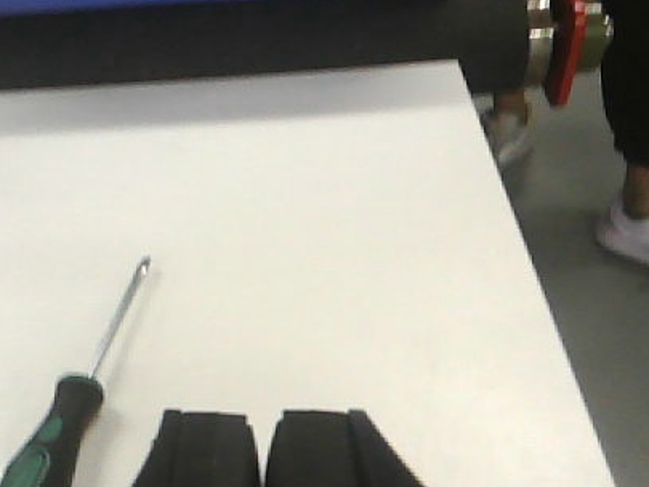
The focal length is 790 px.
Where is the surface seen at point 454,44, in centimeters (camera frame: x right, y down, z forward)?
(10.2, -15.7, 64.3)

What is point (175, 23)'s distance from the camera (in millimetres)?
651

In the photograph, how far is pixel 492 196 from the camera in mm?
524

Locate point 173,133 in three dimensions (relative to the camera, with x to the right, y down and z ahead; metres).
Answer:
(-0.111, -0.081, 0.587)

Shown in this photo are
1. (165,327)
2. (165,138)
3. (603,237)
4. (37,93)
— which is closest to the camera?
(165,327)

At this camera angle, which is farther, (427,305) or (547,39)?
(547,39)

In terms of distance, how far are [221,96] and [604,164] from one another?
4.352ft

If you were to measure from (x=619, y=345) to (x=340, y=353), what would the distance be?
1.108m

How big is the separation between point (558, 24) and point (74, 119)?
0.385 metres

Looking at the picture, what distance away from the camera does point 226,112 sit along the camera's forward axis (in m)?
0.605

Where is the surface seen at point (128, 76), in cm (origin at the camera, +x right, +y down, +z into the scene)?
(-15.7, -13.5, 63.9)

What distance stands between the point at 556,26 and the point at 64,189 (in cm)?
39.9

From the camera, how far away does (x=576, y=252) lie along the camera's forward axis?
158.0 centimetres

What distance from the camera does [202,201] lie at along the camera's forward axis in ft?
1.735

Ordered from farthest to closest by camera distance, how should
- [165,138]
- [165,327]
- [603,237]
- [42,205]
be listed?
[603,237] → [165,138] → [42,205] → [165,327]

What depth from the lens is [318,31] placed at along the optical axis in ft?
2.122

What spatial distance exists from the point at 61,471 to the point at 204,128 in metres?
0.300

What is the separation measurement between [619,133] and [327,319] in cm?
112.1

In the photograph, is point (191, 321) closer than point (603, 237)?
Yes

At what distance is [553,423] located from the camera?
397 mm

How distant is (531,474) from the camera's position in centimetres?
37.7

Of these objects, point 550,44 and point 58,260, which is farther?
point 550,44

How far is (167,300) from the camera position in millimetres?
464
